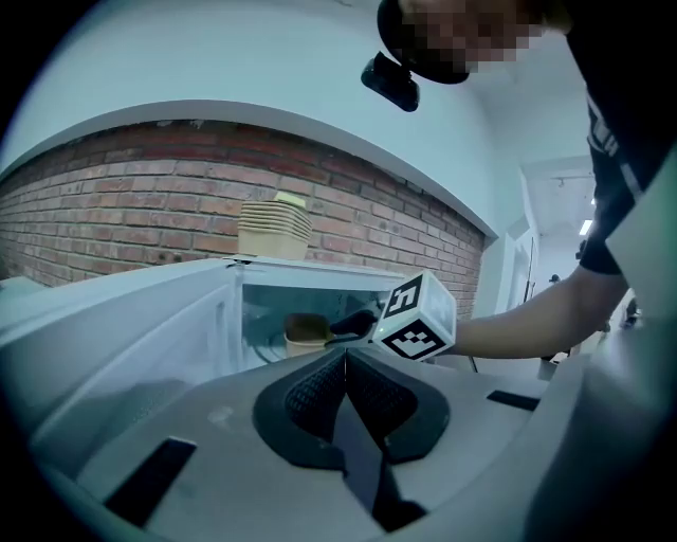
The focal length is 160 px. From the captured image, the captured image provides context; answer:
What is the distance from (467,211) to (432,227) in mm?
257

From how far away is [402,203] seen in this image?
2.194 ft

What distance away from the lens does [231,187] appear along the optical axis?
404 millimetres

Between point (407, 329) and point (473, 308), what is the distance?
57.63 inches

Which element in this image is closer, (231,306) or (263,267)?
(231,306)

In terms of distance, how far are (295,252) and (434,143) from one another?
77.3 cm

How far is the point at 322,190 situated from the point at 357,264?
0.985 ft

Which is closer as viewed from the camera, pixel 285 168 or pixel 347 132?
pixel 347 132

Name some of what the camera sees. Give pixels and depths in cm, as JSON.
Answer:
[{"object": "tan round container", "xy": [305, 330], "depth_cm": 35.6}]

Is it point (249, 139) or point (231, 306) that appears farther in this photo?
point (249, 139)

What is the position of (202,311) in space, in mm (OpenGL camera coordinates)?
(-118, -36, -108)

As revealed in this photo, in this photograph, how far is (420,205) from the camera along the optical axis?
716 mm

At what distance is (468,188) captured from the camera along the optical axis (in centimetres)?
68.5

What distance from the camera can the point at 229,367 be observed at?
0.166m

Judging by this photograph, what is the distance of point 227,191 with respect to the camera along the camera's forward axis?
0.402 m

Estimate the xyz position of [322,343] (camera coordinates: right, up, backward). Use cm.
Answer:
(-4.0, -15.4, -31.2)

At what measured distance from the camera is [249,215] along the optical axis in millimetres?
239

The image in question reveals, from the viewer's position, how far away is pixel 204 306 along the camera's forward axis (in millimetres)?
111
